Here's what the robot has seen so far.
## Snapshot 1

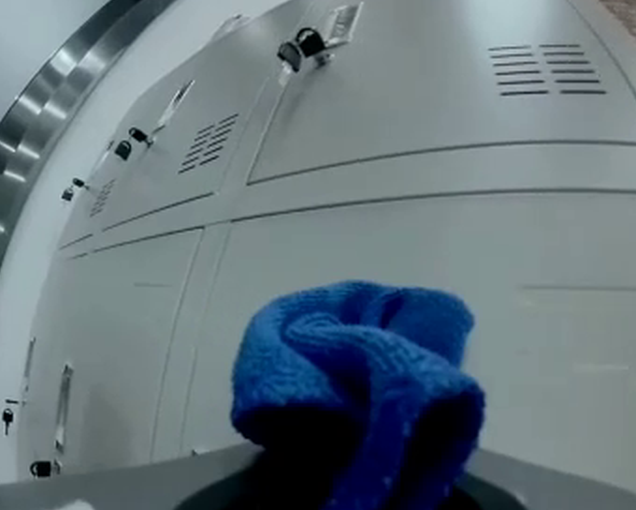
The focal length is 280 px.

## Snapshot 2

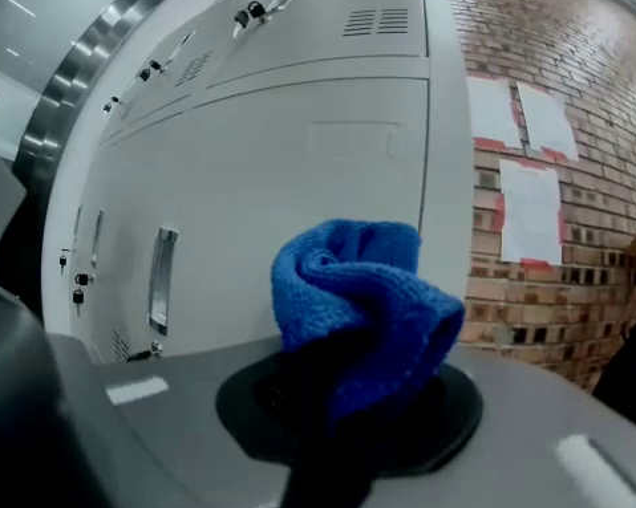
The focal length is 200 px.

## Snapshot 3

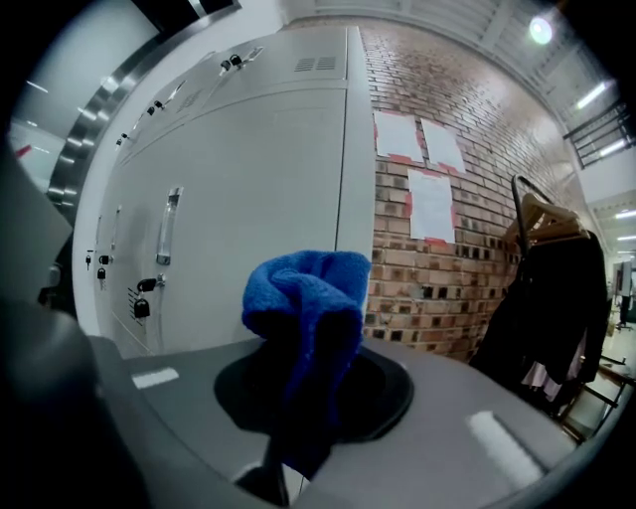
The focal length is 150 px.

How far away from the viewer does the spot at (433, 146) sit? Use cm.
53.2

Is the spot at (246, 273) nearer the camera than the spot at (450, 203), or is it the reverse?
spot at (246, 273)

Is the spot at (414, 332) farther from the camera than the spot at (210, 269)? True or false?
True

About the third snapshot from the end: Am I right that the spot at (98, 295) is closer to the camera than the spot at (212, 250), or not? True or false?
False

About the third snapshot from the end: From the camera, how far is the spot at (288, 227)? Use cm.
16.9

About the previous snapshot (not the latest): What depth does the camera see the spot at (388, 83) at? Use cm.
11.3

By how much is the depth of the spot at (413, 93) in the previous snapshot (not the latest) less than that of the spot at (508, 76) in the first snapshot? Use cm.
3.4

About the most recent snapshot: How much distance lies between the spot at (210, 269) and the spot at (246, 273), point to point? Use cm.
4.7

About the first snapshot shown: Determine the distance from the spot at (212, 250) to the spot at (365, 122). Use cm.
13.5

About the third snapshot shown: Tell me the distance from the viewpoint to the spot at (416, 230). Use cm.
52.2

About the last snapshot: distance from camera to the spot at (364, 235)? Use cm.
12.2

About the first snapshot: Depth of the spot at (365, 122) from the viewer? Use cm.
17.8

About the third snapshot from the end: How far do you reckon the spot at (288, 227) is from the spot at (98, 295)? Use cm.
26.7

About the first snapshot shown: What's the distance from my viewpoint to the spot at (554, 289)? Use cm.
8.6

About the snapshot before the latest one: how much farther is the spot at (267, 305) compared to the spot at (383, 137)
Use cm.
2.3

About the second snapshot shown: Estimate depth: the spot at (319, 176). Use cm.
12.8

